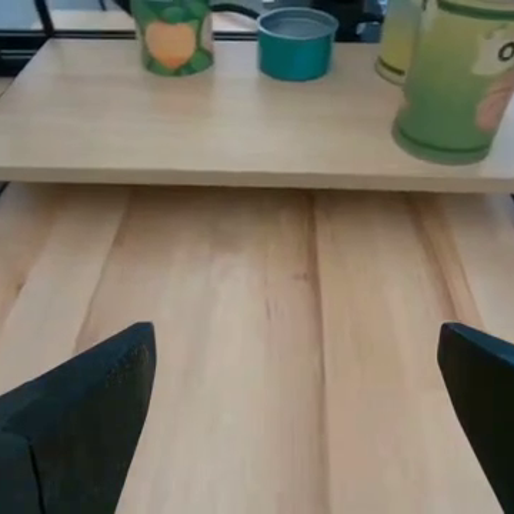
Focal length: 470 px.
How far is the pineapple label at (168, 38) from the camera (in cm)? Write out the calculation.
Real size ~ 5.8 cm
Edges: (139, 38), (212, 38)
Size in the image = 212 - 139 = 73 px
Depth = focal length * real size / size in the image = 470 * 5.8 / 73 = 37.3 cm
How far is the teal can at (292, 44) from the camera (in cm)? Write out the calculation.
Real size ~ 5.8 cm
Edges: (259, 44), (331, 44)
Size in the image = 331 - 259 = 72 px
Depth = focal length * real size / size in the image = 470 * 5.8 / 72 = 37.9 cm
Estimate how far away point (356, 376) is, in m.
0.246
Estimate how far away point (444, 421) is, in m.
0.228
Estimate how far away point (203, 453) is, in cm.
21.9
